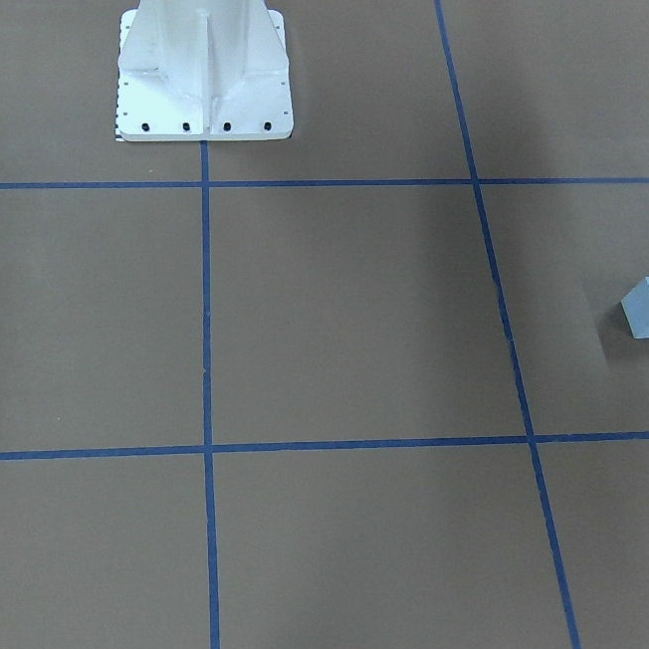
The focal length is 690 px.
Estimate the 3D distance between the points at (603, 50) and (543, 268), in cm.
46.6
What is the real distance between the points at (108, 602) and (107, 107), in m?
0.717
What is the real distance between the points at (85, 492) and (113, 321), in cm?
22.5
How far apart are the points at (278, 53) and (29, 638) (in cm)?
88.7
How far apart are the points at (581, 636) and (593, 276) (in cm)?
48.4
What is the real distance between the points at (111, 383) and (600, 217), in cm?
74.2
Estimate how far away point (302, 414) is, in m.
0.855
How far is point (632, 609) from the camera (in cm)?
78.0
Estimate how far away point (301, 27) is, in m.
1.132
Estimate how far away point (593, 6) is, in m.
1.191
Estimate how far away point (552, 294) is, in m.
0.955
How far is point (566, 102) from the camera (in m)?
1.095
